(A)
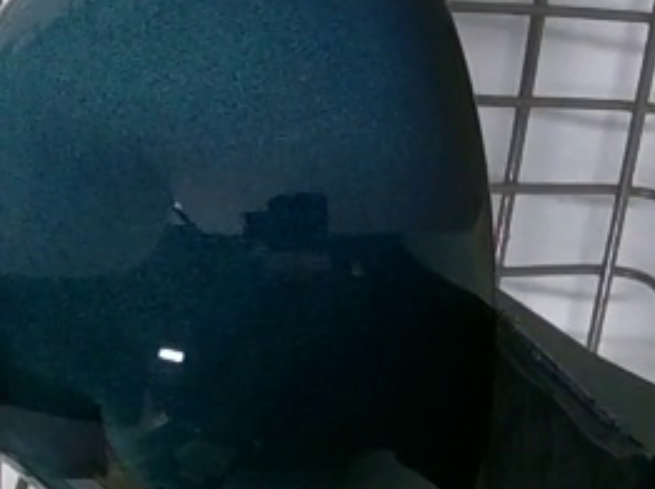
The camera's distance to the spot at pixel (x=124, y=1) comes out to 119 mm.
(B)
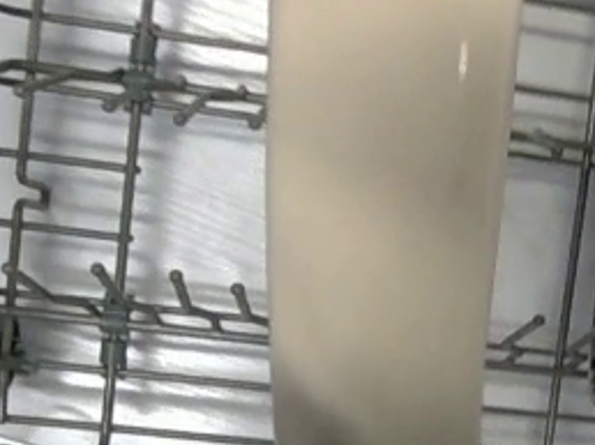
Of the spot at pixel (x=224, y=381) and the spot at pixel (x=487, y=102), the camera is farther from the spot at pixel (x=224, y=381).
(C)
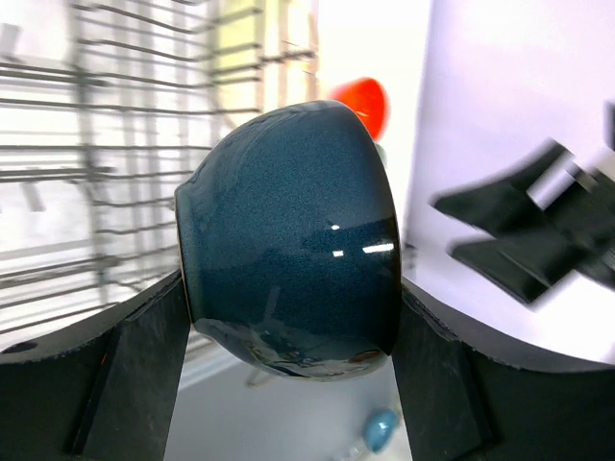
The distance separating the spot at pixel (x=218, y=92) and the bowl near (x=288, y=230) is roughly 433 mm.
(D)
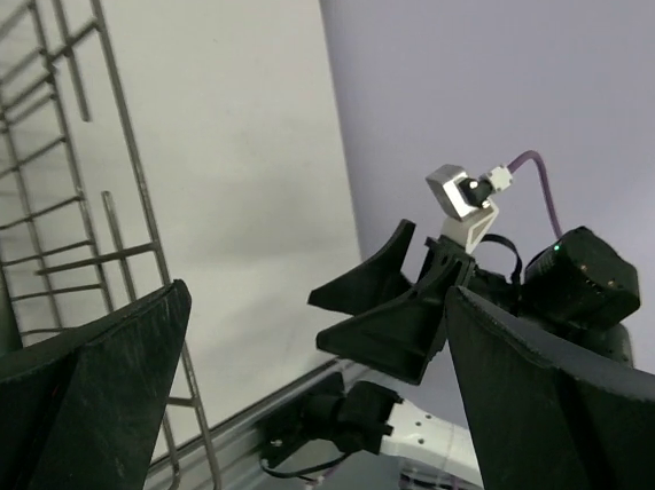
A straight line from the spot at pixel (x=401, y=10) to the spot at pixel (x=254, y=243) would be 530 mm long.
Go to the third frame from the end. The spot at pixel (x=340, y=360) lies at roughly 68 mm from the camera.
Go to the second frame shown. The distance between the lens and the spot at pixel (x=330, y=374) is 68 mm.
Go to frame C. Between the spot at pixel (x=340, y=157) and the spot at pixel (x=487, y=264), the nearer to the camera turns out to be the spot at pixel (x=340, y=157).
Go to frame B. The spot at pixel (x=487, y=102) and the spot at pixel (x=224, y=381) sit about 387 mm from each other.
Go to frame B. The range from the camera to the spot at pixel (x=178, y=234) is 440 mm.
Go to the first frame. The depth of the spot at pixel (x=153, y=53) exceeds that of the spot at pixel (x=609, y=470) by 27 mm.
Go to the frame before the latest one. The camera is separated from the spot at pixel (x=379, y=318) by 117 mm.
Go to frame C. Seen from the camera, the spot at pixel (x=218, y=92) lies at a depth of 490 mm.
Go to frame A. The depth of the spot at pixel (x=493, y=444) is 128 mm.
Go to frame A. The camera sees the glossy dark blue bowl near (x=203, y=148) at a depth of 114 mm.
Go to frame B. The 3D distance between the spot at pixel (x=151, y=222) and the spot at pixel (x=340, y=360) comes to 380 mm.
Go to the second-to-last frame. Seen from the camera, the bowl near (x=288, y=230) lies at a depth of 113 mm.
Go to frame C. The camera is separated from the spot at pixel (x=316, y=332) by 116 mm.
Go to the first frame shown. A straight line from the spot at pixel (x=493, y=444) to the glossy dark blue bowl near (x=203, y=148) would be 53 mm long.
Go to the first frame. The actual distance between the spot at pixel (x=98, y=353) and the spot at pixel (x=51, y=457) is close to 18 mm.
